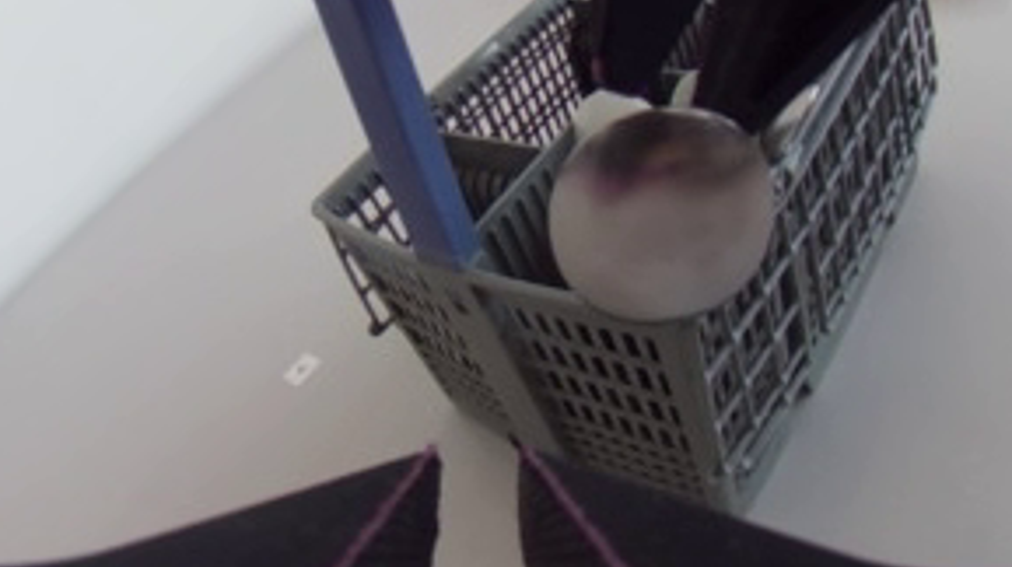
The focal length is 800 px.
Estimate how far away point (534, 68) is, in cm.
33.5
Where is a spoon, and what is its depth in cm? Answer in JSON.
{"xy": [653, 208], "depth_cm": 13.0}
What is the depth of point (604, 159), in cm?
13.4
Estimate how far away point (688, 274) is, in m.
0.135
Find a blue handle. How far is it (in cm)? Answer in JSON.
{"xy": [407, 75], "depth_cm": 18.8}
